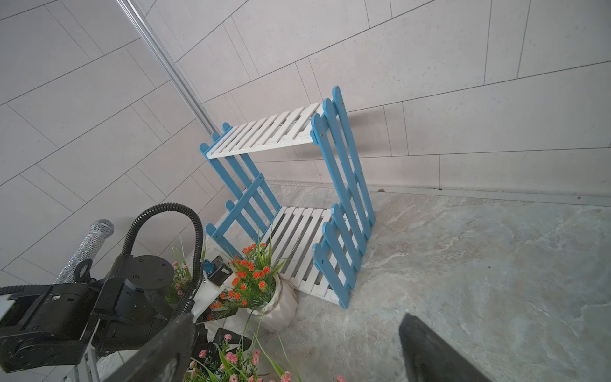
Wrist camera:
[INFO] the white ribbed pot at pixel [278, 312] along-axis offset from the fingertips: 8 inches
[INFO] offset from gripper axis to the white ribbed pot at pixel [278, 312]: Left by 1 inch, down by 10 inches
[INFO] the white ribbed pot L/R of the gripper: Left
